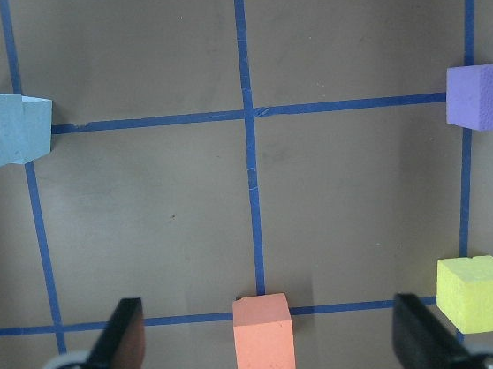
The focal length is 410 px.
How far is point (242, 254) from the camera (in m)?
0.473
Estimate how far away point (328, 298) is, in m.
0.484
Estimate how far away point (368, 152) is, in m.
0.451
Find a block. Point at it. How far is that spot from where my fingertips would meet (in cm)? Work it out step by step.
Where the fingertips would meet: pixel (265, 305), depth ≈ 16.0 cm
Block: pixel (477, 285), depth ≈ 41.8 cm
Forward = object depth - fingertip depth = 41.8 - 16.0 = 25.8 cm
Right of the fingertips ≈ 23.6 cm
Down from the fingertips ≈ 7.4 cm
Total distance = √(forward² + right² + down²) = √(25.8² + 23.6² + 7.4²) = 35.7 cm
